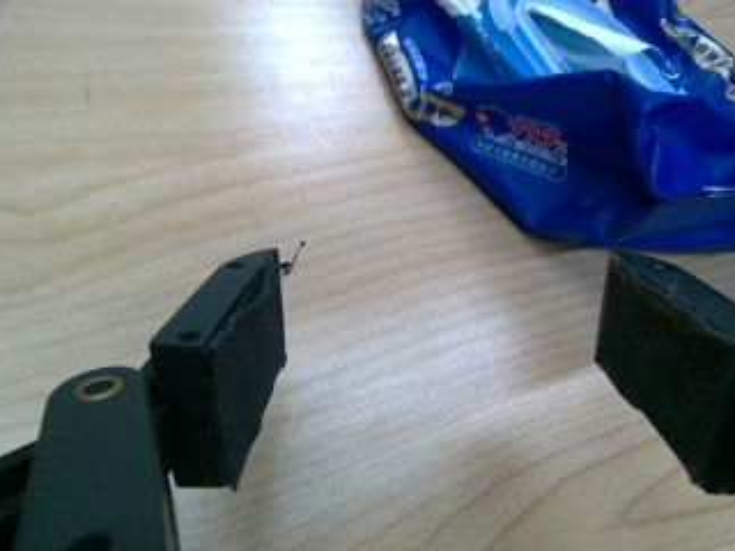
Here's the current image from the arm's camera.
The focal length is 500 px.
If I drew a straight line from point [726, 168] to point [283, 474], how long would it be?
A: 27 cm
B: 13 cm
C: 53 cm
D: 7 cm
B: 13 cm
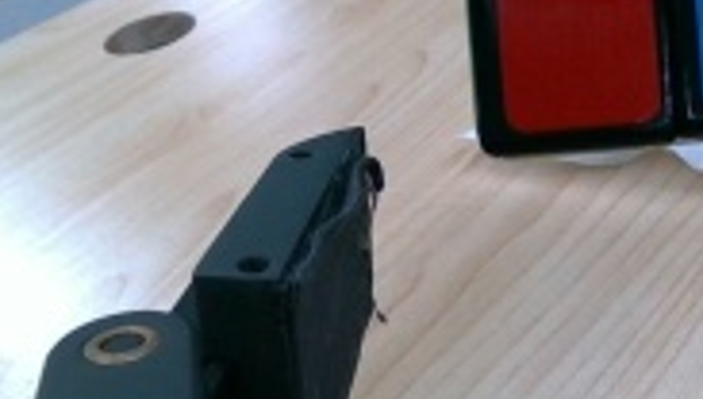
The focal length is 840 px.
If I drew a straight line from point [170, 289] to point [397, 9], how long would it be?
A: 44 cm
B: 30 cm
C: 20 cm
C: 20 cm
